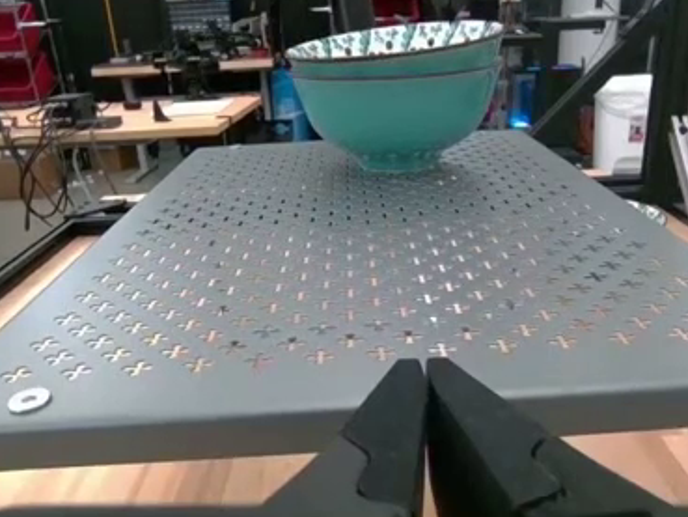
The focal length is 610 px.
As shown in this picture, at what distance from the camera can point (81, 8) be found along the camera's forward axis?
5126 millimetres

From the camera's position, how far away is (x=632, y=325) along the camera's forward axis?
159mm

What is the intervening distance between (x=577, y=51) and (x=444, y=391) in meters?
4.634

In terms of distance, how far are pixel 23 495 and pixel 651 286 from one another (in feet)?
1.104

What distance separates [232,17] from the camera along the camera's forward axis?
5091mm

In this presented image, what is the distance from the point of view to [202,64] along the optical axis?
2.732m

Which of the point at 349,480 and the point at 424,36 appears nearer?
the point at 349,480

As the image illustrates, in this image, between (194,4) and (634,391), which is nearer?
(634,391)

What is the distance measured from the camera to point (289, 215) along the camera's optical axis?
0.274 metres

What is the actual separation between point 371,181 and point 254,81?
470.0cm

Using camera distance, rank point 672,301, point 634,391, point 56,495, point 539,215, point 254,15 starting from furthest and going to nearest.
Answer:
point 254,15
point 56,495
point 539,215
point 672,301
point 634,391

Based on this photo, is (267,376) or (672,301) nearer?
(267,376)

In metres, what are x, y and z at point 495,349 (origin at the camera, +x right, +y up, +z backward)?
(0.039, -0.023, -0.152)

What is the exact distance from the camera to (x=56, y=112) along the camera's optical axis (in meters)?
2.153

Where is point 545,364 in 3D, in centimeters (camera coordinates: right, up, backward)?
(4.9, -2.6, -14.4)

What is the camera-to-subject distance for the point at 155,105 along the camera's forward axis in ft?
7.875

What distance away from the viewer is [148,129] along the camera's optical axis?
6.475 ft

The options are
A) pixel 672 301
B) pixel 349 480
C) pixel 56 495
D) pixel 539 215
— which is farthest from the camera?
pixel 56 495

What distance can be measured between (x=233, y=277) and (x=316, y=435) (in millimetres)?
90

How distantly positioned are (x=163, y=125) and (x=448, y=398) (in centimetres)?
208.6

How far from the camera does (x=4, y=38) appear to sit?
4952 mm

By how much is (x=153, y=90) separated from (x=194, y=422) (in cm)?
514.9

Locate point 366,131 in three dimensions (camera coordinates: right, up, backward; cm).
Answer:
(1.2, 6.5, -31.4)
